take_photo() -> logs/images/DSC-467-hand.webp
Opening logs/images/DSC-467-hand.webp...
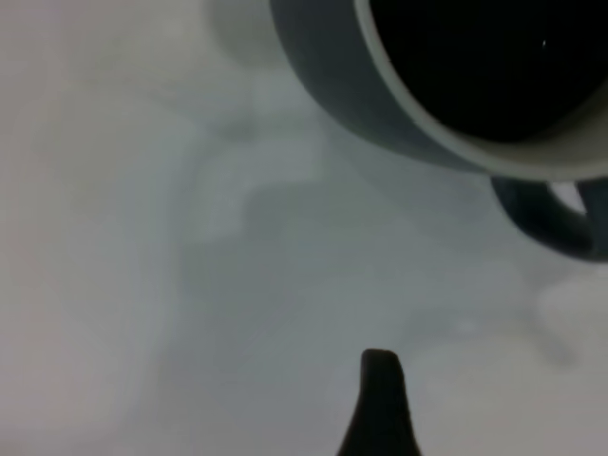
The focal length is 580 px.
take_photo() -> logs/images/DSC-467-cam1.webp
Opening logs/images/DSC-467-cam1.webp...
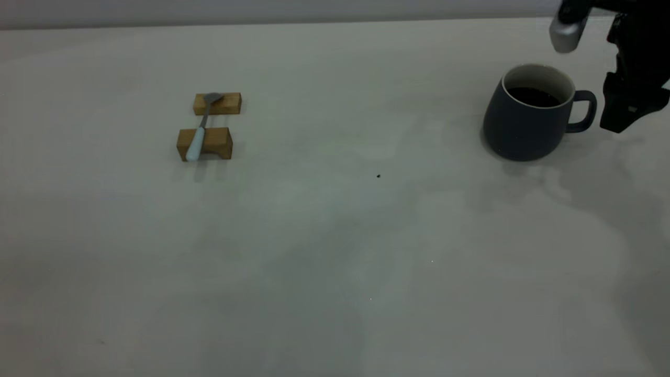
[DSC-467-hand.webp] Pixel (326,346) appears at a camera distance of 235 mm.
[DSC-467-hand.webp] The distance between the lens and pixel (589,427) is 276 mm.
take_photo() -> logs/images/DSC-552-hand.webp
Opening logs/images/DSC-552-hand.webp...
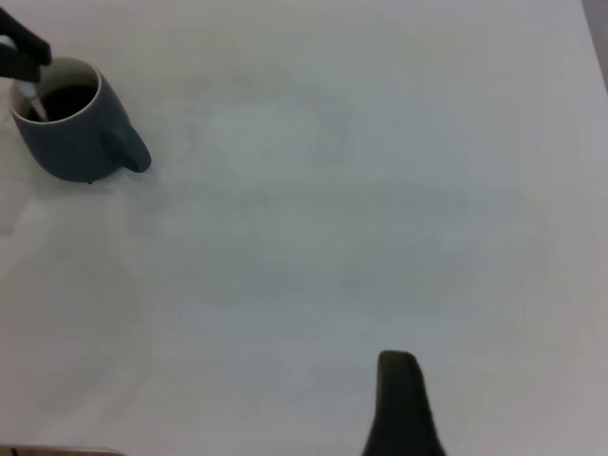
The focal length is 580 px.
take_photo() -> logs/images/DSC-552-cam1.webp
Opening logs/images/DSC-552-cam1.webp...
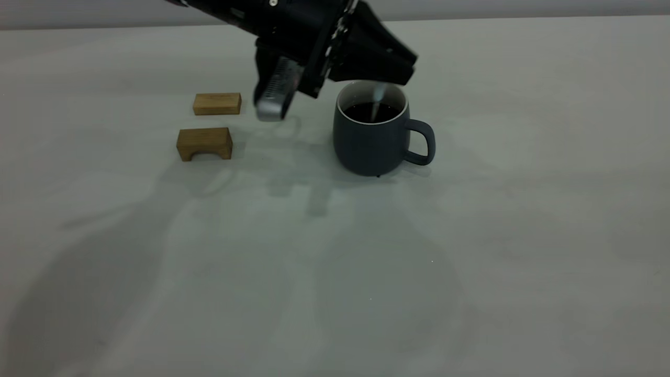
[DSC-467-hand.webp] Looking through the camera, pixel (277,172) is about 208 mm away.
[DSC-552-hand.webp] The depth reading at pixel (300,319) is 499 mm.
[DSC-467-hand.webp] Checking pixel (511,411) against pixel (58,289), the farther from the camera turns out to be pixel (511,411).
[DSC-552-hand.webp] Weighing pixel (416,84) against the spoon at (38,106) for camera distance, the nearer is the spoon at (38,106).
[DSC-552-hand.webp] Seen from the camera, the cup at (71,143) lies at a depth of 512 mm.
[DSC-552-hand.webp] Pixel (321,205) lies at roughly 556 mm from the camera.
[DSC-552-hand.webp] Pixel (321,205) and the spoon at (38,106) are 276 mm apart.
